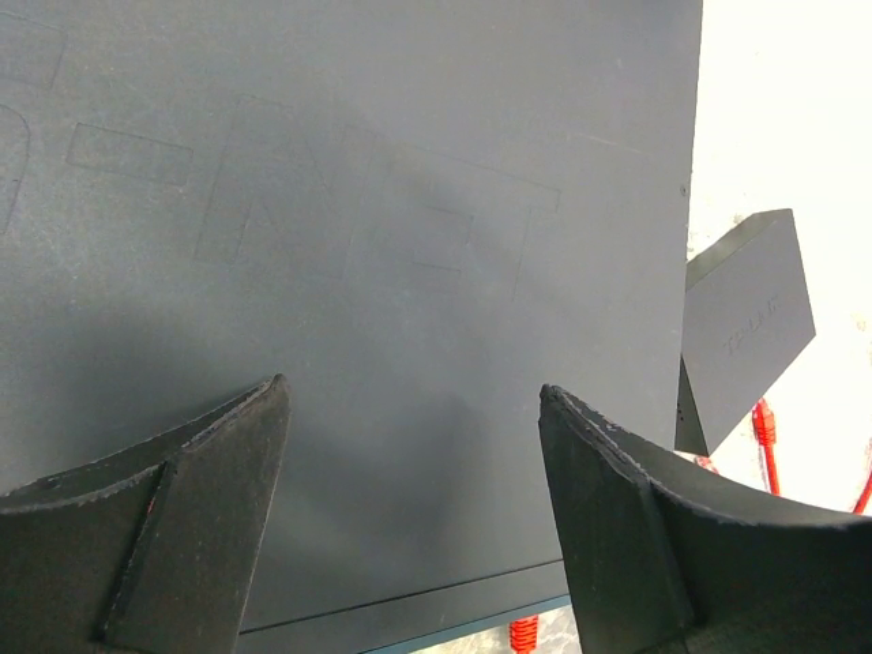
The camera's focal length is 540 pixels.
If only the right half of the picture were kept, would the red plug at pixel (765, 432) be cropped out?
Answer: no
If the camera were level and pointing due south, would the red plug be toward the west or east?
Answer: west
